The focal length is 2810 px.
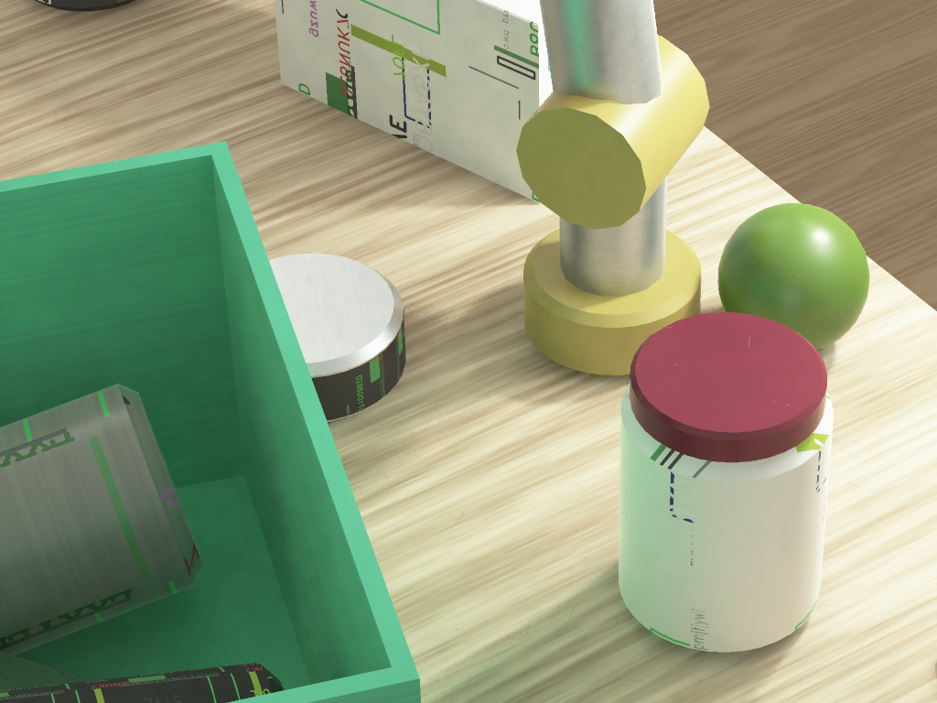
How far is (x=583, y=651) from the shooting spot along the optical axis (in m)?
1.11

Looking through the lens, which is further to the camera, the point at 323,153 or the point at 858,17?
the point at 858,17

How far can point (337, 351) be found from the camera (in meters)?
1.21

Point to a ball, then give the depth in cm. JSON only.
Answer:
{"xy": [796, 271], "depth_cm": 120.7}

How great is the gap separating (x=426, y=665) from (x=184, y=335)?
166mm

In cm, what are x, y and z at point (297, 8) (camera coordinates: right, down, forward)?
(-8.4, -16.9, 138.5)

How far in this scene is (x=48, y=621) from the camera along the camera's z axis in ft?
3.48

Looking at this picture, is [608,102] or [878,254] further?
[878,254]

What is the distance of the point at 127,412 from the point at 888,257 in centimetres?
184.3

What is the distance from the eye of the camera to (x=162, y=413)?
116.2cm

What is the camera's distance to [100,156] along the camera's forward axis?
1.38 m

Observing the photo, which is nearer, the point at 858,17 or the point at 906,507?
the point at 906,507

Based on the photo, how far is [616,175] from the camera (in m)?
1.17

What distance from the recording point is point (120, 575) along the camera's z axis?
41.58 inches

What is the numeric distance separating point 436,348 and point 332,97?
0.20 m

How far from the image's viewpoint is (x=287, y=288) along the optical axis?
1.24 meters

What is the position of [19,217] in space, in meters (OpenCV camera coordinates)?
(-0.173, -0.052, 1.083)

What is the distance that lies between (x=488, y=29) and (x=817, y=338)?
0.22 metres
